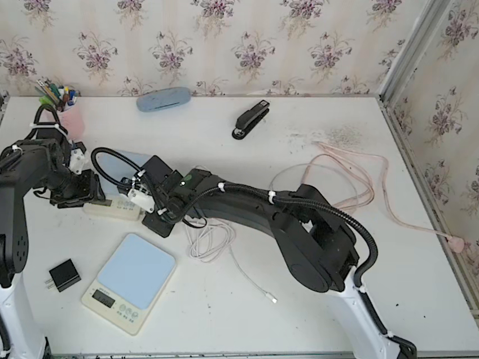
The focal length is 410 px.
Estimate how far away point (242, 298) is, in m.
0.857
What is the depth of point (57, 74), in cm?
119.1
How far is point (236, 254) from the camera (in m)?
0.916
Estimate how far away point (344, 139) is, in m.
1.127
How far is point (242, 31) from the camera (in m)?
1.108
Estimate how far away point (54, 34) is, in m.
1.096
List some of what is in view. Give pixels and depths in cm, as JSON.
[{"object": "blue cream kitchen scale", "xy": [124, 292], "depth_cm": 83.5}, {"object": "black power adapter", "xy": [64, 275], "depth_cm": 85.8}, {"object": "blue fabric glasses case", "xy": [170, 97], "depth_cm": 119.0}, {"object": "black stapler", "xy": [252, 117], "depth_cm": 111.9}]
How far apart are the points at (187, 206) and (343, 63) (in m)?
0.742
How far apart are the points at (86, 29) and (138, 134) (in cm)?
31.7
